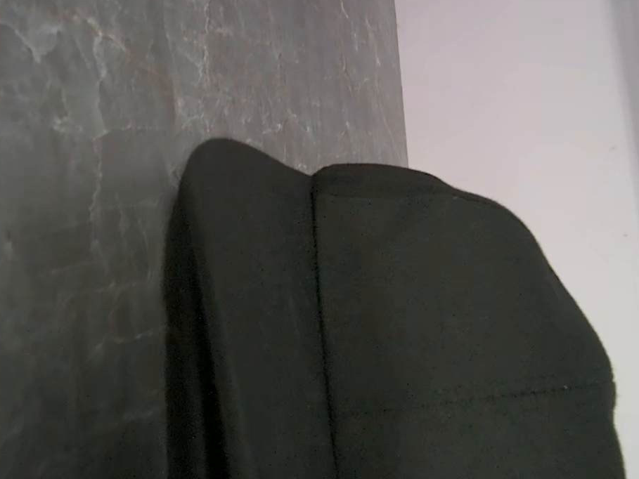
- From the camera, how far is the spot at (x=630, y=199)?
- 387 mm
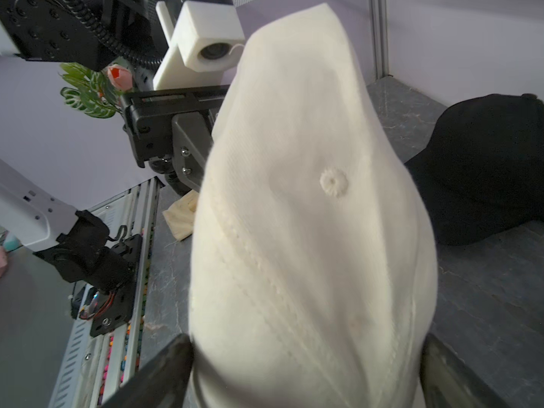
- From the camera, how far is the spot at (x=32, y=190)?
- 409 mm
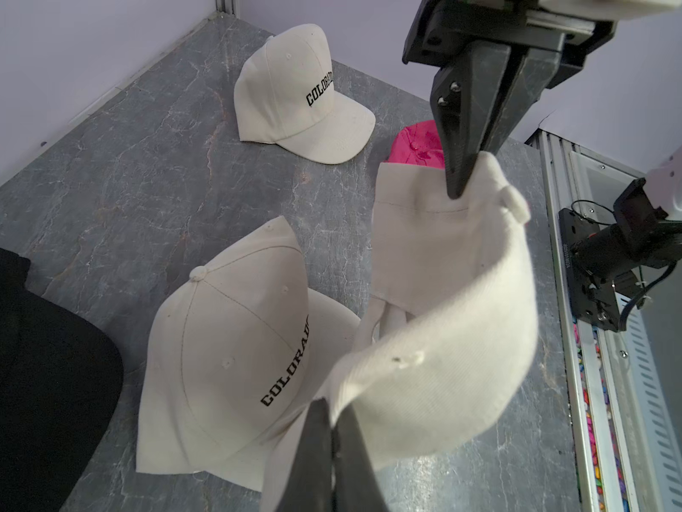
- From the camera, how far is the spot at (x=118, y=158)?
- 353 mm
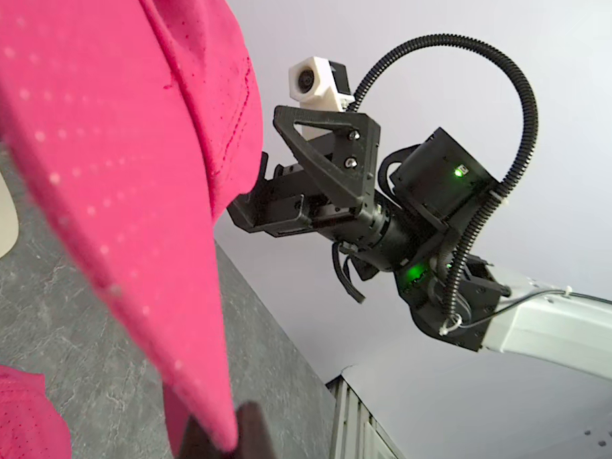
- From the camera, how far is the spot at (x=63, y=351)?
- 395 mm
